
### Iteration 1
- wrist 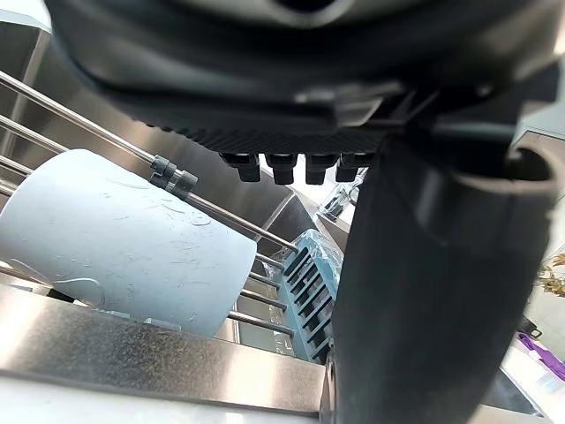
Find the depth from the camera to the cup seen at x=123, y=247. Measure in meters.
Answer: 0.125m
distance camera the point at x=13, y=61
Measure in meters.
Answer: 0.262m
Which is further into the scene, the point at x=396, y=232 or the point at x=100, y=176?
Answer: the point at x=100, y=176

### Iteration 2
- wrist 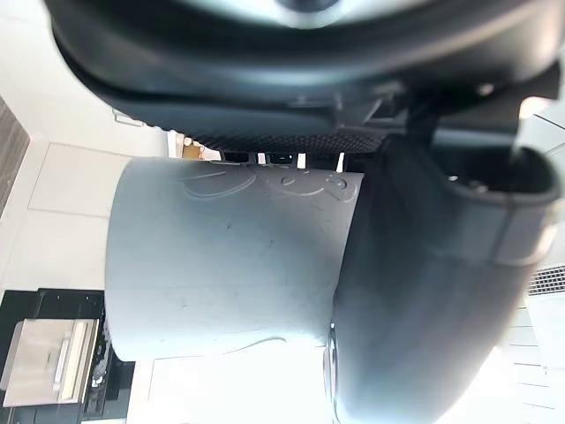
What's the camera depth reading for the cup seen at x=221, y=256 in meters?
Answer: 0.074m
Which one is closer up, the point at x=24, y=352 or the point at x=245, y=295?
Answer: the point at x=245, y=295
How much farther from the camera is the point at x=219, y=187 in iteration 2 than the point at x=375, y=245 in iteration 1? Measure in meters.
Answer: 0.025m
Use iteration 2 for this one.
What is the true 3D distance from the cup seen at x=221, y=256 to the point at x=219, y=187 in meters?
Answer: 0.021m
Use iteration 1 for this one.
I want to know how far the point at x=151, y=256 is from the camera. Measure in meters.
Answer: 0.129m
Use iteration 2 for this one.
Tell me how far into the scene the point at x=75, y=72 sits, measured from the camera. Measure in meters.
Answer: 0.051m
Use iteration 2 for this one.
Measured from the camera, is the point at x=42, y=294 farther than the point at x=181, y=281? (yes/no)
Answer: yes
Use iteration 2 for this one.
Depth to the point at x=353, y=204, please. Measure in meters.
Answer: 0.081m
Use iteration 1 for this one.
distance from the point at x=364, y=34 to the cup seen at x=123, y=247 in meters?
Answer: 0.132m
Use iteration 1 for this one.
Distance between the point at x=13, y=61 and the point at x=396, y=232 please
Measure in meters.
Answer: 0.413m
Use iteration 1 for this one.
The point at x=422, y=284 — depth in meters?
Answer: 0.049m
